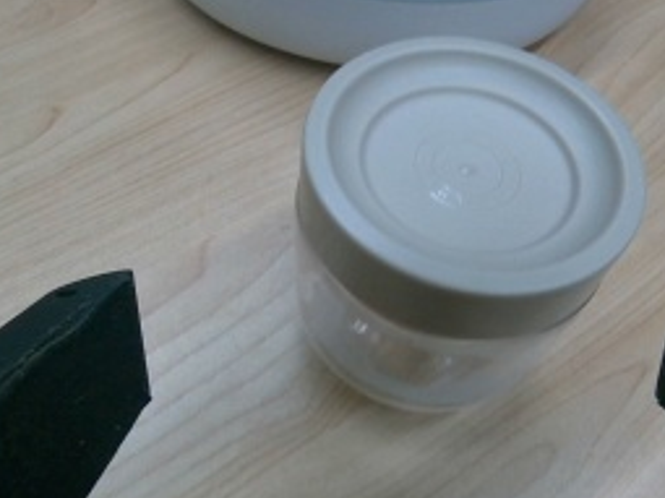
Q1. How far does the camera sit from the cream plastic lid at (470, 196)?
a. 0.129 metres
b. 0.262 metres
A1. a

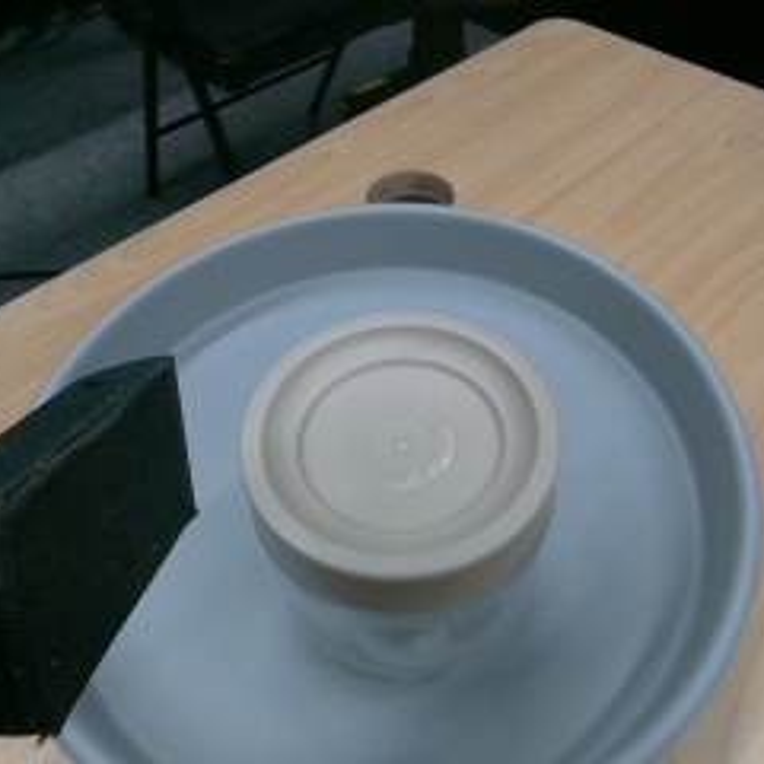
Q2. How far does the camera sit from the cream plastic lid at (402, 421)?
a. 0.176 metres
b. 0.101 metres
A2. a

